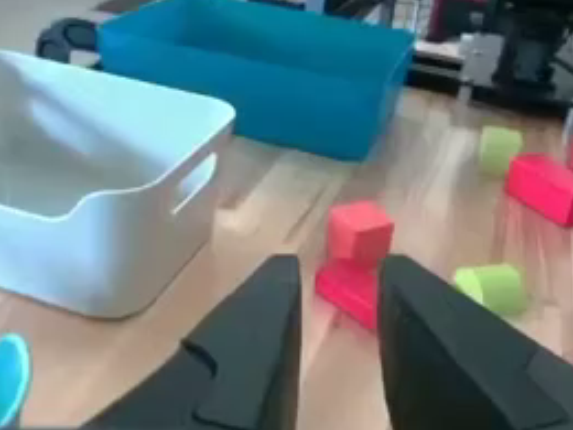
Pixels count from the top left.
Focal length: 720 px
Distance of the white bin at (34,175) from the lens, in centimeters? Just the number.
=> 48.9
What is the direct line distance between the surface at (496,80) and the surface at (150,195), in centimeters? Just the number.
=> 48.9
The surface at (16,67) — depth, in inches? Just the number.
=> 18.6
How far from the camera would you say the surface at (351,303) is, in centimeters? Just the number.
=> 39.4
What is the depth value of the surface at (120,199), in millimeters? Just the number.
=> 327
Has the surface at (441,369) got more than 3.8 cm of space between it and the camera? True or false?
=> True.
